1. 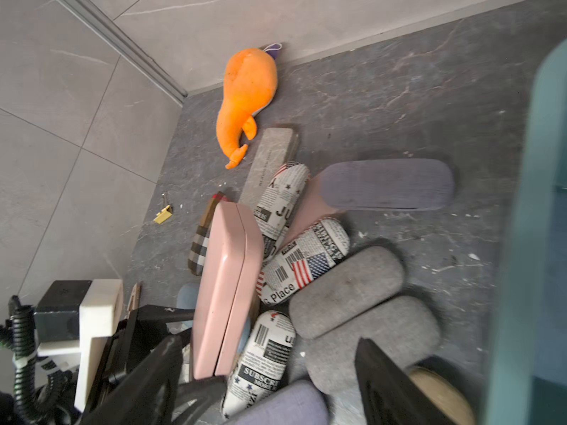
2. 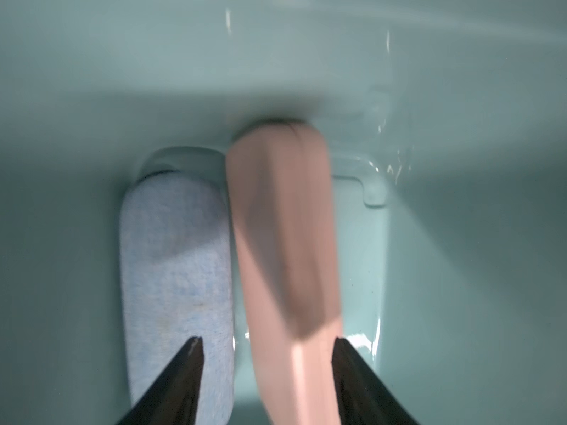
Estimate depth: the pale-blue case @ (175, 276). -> About 12.5 cm
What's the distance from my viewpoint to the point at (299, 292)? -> About 10.6 cm
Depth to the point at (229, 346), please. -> About 14.5 cm
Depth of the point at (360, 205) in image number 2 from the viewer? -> About 18.0 cm
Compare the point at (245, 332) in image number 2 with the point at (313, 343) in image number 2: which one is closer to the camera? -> The point at (313, 343) in image number 2
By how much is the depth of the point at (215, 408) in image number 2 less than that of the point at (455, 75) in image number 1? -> 21.3 cm
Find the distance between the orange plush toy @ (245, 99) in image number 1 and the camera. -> About 48.2 cm
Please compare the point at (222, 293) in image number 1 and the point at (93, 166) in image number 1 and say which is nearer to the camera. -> The point at (222, 293) in image number 1
